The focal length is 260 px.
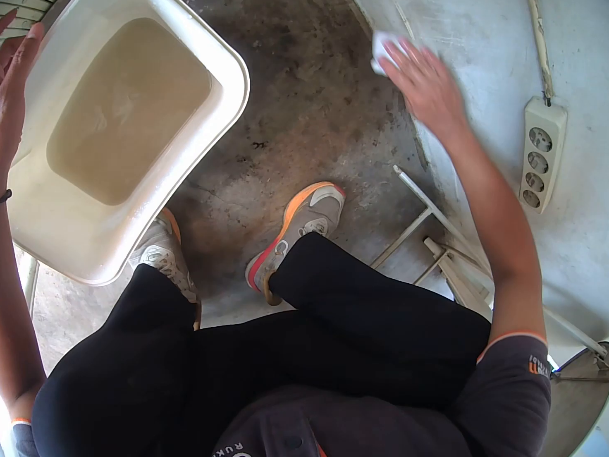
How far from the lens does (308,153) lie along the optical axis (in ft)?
1.550

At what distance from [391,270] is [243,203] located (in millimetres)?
611

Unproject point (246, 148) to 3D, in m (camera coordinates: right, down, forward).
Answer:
(-0.099, -0.137, 0.415)

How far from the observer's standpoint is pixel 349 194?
57.8cm

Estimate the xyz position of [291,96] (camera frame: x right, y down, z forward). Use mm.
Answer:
(-22, -223, 393)

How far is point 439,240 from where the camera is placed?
0.899 m

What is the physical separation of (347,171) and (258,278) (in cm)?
29.6

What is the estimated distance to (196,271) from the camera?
503 mm

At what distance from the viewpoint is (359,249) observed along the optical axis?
717mm

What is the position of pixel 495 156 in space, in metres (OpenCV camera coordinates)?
(0.347, -0.132, 0.356)

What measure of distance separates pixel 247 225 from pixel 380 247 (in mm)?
430

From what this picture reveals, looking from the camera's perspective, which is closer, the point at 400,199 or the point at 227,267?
the point at 227,267

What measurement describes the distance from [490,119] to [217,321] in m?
0.750

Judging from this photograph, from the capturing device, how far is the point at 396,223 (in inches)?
28.19

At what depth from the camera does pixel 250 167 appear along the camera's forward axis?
43.7 cm

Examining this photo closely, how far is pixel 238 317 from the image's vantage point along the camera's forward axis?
648mm

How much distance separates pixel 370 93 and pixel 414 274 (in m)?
0.790

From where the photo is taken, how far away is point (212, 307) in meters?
0.589

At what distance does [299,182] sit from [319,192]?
0.053 meters
